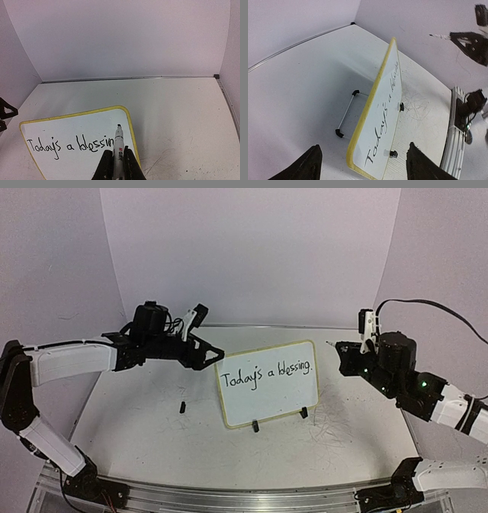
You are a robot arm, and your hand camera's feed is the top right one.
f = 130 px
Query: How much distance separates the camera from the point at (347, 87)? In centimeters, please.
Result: 41.3 centimeters.
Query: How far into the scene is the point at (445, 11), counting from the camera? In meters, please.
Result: 0.452 meters.
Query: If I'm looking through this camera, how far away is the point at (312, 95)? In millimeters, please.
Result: 355 millimeters.
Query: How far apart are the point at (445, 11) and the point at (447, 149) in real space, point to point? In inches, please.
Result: 23.7 inches.
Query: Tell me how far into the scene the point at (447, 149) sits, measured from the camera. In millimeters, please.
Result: 359 millimeters.
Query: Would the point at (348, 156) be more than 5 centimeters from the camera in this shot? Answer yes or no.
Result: Yes.
